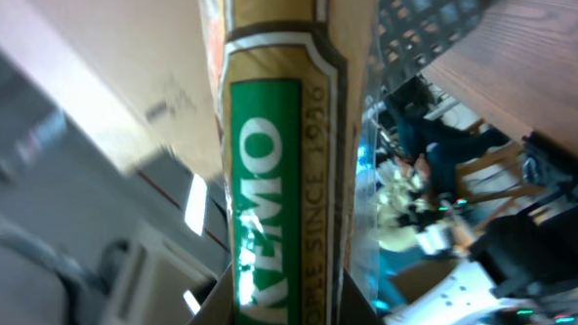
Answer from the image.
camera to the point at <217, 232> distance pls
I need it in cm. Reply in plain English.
Along the camera's viewing axis, the point at <217, 232> is 399.3 cm out.
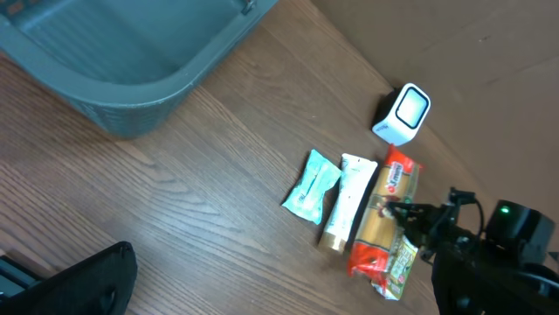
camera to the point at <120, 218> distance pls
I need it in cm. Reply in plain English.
Along the camera's viewing axis, the point at <120, 218> is 41.9 cm out.
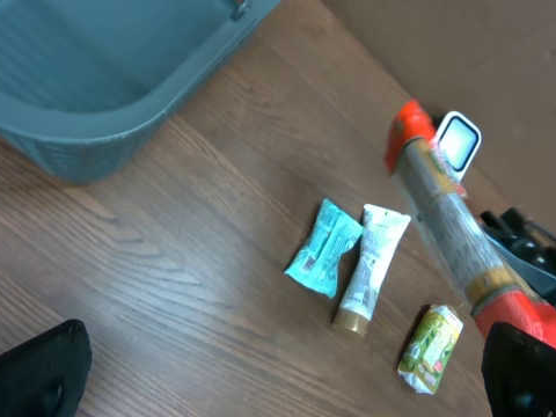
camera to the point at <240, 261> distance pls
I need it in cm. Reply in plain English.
Along the camera's viewing axis, the point at <240, 261> is 51.1 cm out.
